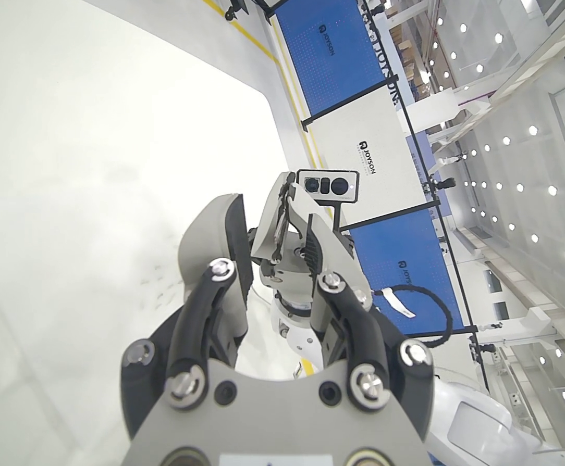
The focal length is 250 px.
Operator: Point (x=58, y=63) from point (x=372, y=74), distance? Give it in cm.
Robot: Just about 299.1 cm.
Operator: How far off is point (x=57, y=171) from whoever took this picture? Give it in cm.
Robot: Looks like 20.5 cm.
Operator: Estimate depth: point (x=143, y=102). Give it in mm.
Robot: The depth is 294 mm.
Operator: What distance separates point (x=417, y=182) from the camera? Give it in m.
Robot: 2.521 m, roughly.
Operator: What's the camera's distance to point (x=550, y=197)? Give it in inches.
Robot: The depth is 167.6 in.
